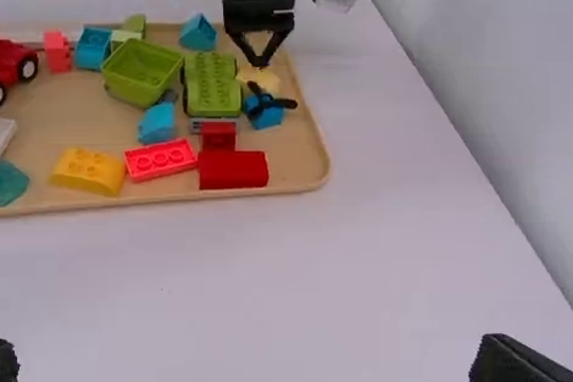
How wide is the yellow block at 82,170 where the fingers would close on it (m)? Roughly is fine. Reply in plain English. -> 0.04 meters or so.
The yellow block at 82,170, length end to end (m)? Roughly is fine. Reply in plain English. -> 0.06 meters or so.
How much jaw opening does the red block at 226,170 require (m)? Roughly is fine. Reply in plain English. -> 0.04 meters, roughly.
How much length does the red block at 226,170 have (m)? Roughly is fine. Reply in plain English. -> I make the red block at 226,170 about 0.06 meters.
how far apart the red block at 226,170 and the yellow block at 82,170
I need it in m. Roughly is fine. Reply in plain English. -> It's about 0.13 meters.
